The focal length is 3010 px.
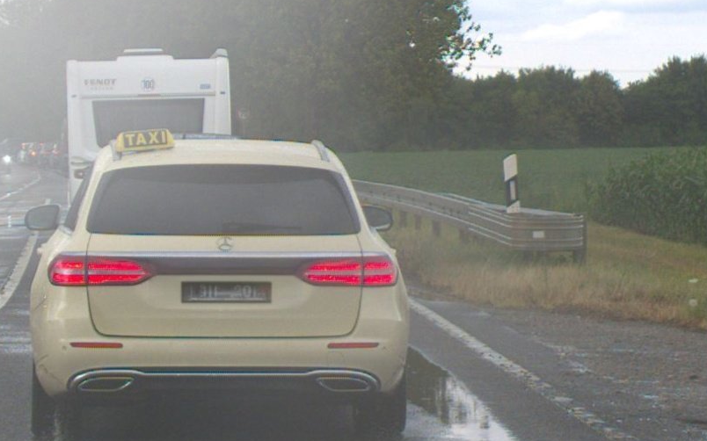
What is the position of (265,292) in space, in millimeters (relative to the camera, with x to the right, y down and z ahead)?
(-405, 326, 13813)

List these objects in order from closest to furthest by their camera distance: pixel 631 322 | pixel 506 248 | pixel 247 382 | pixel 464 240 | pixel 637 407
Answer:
pixel 247 382 → pixel 637 407 → pixel 631 322 → pixel 506 248 → pixel 464 240

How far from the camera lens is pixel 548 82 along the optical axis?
28.7 metres

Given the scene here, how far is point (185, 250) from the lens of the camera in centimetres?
1376

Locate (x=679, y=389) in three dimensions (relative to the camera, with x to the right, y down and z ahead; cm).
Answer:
(190, 98, 1778)

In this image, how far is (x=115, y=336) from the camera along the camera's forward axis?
540 inches

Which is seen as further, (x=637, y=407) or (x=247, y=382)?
(x=637, y=407)

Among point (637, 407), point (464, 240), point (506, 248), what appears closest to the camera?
point (637, 407)

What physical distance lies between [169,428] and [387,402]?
1065 mm

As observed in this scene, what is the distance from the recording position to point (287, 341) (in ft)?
45.2

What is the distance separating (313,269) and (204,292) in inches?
20.0

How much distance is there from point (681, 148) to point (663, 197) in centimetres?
332

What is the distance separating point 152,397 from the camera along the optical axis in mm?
13759

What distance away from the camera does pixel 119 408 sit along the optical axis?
47.3 ft

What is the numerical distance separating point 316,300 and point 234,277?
0.39 metres

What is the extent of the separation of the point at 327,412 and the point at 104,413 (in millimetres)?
1197

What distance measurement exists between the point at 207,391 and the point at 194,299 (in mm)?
428

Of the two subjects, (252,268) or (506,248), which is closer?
(252,268)

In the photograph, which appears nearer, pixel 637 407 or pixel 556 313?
pixel 637 407

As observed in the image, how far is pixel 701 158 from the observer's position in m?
59.5

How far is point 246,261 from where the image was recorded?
45.0 ft

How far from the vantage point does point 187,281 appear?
13.7 m

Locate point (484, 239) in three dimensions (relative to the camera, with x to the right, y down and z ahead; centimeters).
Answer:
(143, 21, 3324)
